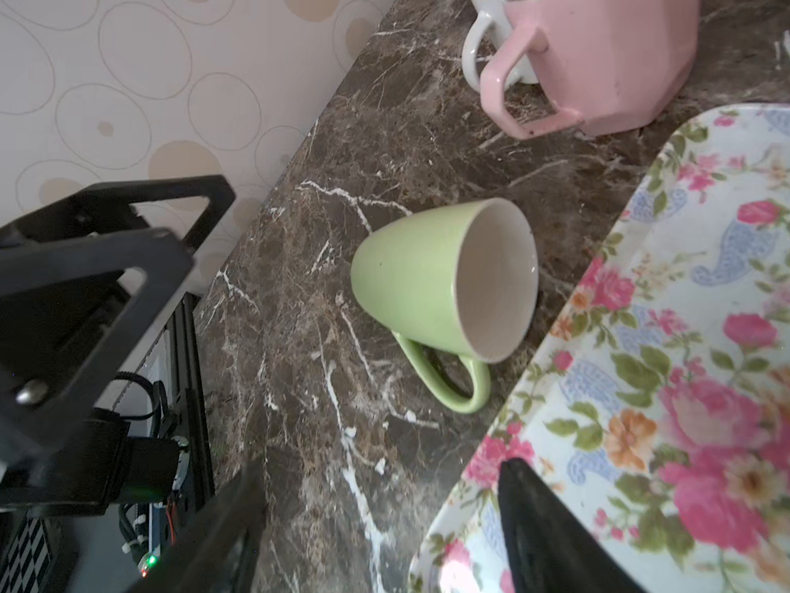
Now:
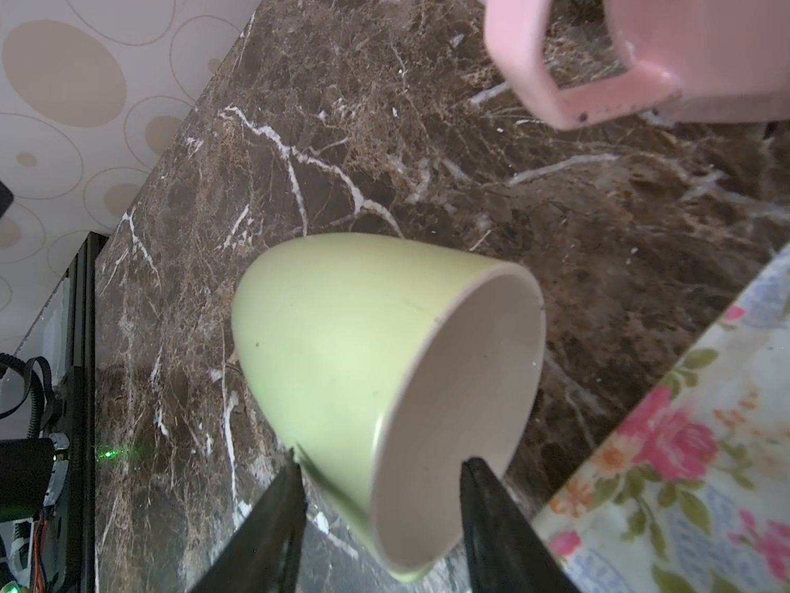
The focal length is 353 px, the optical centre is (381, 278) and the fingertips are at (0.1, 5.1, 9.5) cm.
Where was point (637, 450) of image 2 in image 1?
[592, 296]
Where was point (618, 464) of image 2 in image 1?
[583, 304]
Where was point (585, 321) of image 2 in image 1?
[561, 247]
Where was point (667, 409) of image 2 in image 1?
[603, 269]
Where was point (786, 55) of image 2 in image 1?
[617, 96]
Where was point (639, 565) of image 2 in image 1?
[604, 357]
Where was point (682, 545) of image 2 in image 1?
[624, 338]
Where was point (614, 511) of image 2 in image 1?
[588, 336]
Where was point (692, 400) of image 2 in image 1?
[617, 265]
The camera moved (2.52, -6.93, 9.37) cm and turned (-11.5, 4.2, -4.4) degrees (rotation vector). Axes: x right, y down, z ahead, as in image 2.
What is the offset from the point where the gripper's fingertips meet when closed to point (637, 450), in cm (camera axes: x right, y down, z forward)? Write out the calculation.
In image 1: (592, 296)
Lens distortion: small
With the camera's turn undone = (592, 296) rotated by (11.5, -4.2, 4.4) degrees = (560, 240)
Parallax in y = 240 - 450 = -210 px
Pixels from centre = 240 - 278 = -38 px
Depth = (focal length × move down - pixels from centre × move ahead) / parallax = (353 × (-6.93) - (-38) × 9.37) / (-210) = (-2446.29 - (-356.06)) / (-210) = -2090.23 / (-210) = 10.0 cm
Right of the camera ≈ 7.2 cm
Down from the camera ≈ 4.5 cm
Offset = (right, down, depth) - fingertips = (7.2, 4.5, 10.0) - (0.1, 5.1, 9.5) = (7.1, -0.6, 0.5) cm
Between the fingers? no
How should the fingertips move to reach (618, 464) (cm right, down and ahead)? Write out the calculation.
In image 1: (583, 304)
Lens distortion: small
With the camera's turn undone = (583, 304) rotated by (11.5, -4.2, 4.4) degrees = (550, 247)
Parallax in y = 247 - 464 = -217 px
Pixels from centre = 247 - 278 = -31 px
Depth = (focal length × move down - pixels from centre × move ahead) / parallax = (353 × (-6.93) - (-31) × 9.37) / (-217) = (-2446.29 - (-290.47)) / (-217) = -2155.82 / (-217) = 9.9 cm
Right of the camera ≈ 6.7 cm
Down from the camera ≈ 4.9 cm
Offset = (right, down, depth) - fingertips = (6.7, 4.9, 9.9) - (0.1, 5.1, 9.5) = (6.6, -0.2, 0.4) cm
Between the fingers? no
